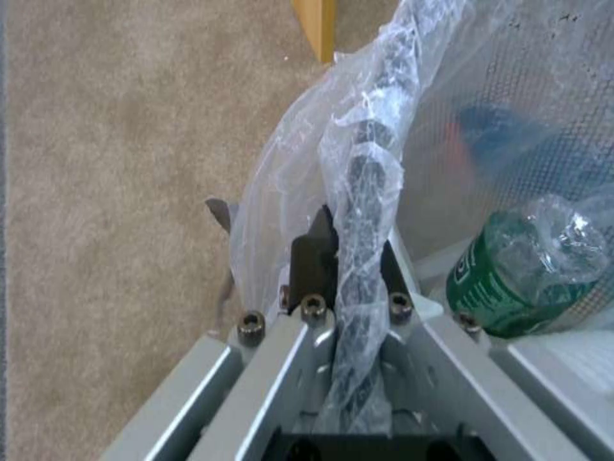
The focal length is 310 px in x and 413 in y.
> Check which of the spot at x=160, y=404 and the spot at x=235, y=85 is farther from the camera.
1) the spot at x=235, y=85 2) the spot at x=160, y=404
1
> Let me know the depth of the spot at x=424, y=58.
1) 115 millimetres 2) 202 millimetres
1
> I want to know how far the spot at x=243, y=73 is from the camera.
1) 385 millimetres 2) 589 millimetres 3) 251 millimetres 4) 164 millimetres
2
> what depth is the spot at x=531, y=118 at
1) 107 millimetres 2) 185 millimetres 3) 36 millimetres 4) 62 millimetres
2
> Compare the depth of the spot at x=307, y=304 and the spot at x=155, y=225; which is closer to the camera?
1) the spot at x=307, y=304 2) the spot at x=155, y=225
1
> How far is the spot at x=235, y=85 from the spot at x=531, y=118?
1) 254 millimetres 2) 66 millimetres 3) 129 millimetres 4) 499 millimetres
4
